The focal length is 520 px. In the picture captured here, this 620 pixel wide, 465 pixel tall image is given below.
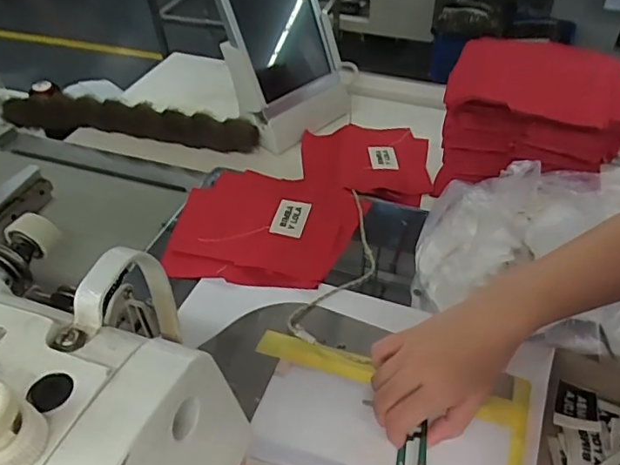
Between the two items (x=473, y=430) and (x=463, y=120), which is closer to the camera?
(x=473, y=430)

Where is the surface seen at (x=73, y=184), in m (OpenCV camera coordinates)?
(-0.287, -0.059, 0.666)

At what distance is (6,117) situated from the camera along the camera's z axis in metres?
0.80

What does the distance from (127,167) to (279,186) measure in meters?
0.20

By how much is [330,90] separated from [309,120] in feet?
0.19

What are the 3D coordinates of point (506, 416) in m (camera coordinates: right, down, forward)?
(0.158, 0.148, 0.409)

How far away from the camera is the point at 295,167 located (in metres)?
0.65

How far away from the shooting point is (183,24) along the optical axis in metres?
2.15

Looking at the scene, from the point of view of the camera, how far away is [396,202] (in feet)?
2.07

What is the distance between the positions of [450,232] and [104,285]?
1.129 ft

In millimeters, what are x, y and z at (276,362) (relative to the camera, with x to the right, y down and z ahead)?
(-28, 113, 458)

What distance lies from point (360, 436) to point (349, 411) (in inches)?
0.90

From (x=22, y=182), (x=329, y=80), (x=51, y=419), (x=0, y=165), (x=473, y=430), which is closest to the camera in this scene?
(x=51, y=419)

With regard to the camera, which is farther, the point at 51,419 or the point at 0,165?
the point at 0,165

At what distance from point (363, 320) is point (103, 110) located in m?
0.48

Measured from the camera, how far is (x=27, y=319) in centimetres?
18.0

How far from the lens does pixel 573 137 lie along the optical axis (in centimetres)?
52.1

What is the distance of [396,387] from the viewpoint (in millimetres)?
381

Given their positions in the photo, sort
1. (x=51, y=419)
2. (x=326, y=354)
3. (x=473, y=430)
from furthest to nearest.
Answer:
(x=326, y=354), (x=473, y=430), (x=51, y=419)

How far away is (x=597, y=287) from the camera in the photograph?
1.332 feet

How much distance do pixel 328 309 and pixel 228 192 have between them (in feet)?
0.69

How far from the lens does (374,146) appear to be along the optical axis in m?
0.71

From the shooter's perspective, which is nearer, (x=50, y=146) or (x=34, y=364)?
(x=34, y=364)
